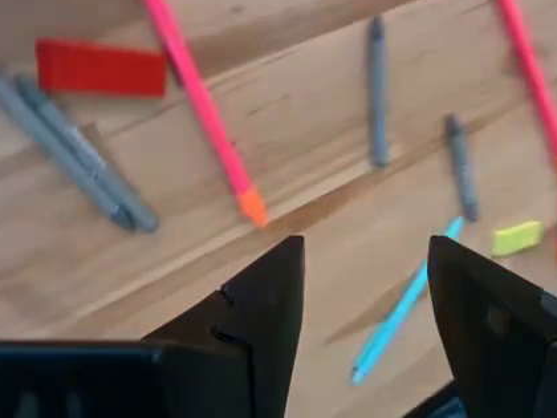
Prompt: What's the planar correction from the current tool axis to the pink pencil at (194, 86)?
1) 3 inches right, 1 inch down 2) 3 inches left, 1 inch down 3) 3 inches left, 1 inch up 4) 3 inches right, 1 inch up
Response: 3

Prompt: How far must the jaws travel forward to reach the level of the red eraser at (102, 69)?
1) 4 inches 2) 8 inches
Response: 1

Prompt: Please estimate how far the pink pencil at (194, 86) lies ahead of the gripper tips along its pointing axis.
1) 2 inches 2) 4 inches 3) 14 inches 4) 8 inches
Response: 2

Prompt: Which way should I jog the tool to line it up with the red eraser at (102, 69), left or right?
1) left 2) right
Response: 1

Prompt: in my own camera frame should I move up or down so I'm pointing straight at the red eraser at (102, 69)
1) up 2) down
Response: 1

